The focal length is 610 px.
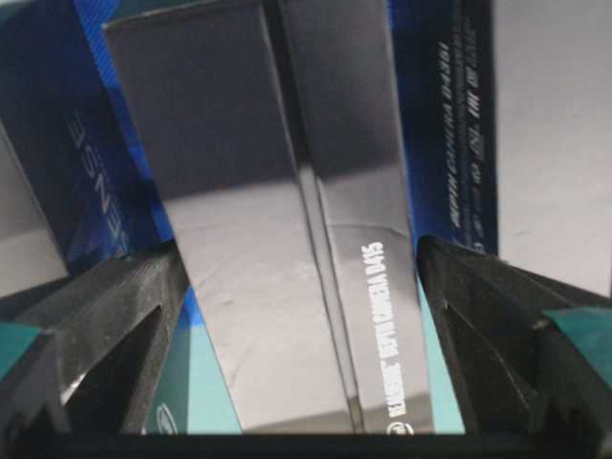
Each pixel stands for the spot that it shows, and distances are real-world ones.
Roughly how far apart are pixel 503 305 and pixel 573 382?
23mm

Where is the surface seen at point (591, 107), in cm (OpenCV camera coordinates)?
(6.6, -2.6, 13.5)

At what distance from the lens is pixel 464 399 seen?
0.134 m

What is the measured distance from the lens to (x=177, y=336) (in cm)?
23.3

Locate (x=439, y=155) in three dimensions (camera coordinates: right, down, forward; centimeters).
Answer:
(4.4, -2.1, 18.6)

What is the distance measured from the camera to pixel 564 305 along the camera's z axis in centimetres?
10.4

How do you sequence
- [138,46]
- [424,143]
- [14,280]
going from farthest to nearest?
[424,143] → [14,280] → [138,46]

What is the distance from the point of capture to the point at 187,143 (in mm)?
126

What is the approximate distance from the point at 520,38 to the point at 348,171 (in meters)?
0.045

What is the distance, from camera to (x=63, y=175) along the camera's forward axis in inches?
5.95

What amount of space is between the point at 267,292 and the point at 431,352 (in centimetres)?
11.1

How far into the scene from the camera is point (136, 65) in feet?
0.382

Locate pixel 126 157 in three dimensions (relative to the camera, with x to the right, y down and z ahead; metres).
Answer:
(-0.060, -0.024, 0.216)

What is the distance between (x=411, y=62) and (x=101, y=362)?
13.0cm

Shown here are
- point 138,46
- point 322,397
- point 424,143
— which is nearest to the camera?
point 138,46

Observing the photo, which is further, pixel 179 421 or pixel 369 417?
pixel 179 421

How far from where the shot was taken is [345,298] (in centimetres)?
15.2

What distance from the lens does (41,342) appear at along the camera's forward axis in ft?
0.325

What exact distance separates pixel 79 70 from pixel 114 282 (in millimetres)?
86

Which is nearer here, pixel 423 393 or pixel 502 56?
pixel 502 56

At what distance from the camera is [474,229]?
0.542ft

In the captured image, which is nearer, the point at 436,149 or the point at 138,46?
the point at 138,46

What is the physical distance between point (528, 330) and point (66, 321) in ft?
0.257
